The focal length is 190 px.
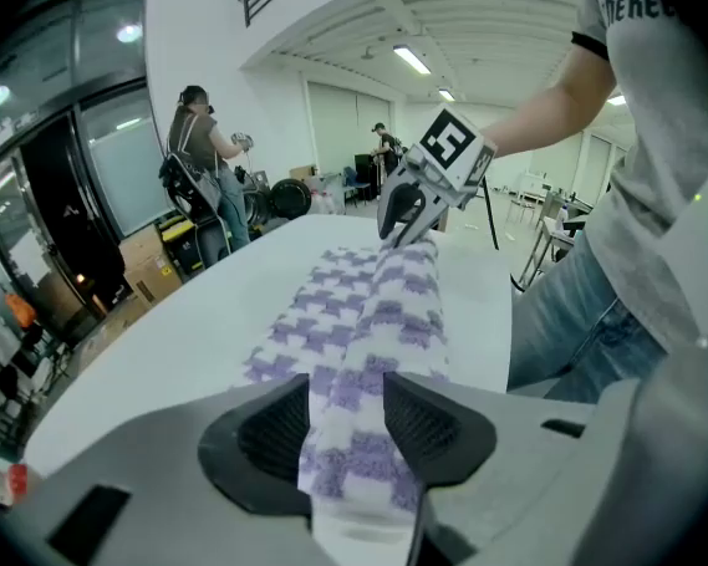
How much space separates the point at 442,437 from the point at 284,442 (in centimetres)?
7.8

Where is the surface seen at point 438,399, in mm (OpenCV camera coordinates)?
(37, 50, 70)

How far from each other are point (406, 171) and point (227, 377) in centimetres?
34.3

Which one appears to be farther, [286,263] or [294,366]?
[286,263]

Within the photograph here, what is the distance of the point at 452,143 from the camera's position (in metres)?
0.160

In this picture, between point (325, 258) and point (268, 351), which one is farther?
point (325, 258)

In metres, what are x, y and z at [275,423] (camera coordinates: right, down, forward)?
(-0.037, 0.067, 0.073)

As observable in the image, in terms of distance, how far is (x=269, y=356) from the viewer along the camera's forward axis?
0.190 meters

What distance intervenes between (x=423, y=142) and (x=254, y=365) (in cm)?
31.7

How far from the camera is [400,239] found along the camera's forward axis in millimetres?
269

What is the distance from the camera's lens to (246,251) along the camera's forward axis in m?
0.406

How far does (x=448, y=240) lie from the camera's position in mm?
383

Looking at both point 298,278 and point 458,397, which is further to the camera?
point 298,278

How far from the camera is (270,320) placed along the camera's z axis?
0.233 meters

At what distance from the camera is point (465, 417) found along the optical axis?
54 millimetres

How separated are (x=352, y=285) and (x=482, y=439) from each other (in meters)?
0.243

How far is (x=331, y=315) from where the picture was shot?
0.767 feet
